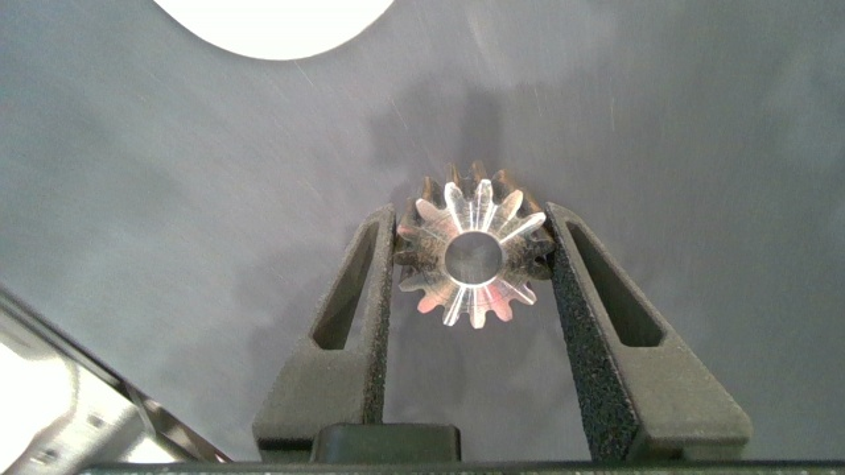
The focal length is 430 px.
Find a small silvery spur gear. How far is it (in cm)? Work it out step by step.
Pixel: (465, 242)
Opposite edges: (401, 237), (548, 252)
Size in the image = √((548 − 401)² + (252 − 237)²) = 148 px
Actual size ≈ 3.8 cm
Depth = focal length × actual size / size in the image = 430 × 3.8 / 148 = 11.0 cm
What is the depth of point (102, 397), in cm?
32.0
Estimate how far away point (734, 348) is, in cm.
21.4
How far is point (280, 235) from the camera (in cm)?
21.6
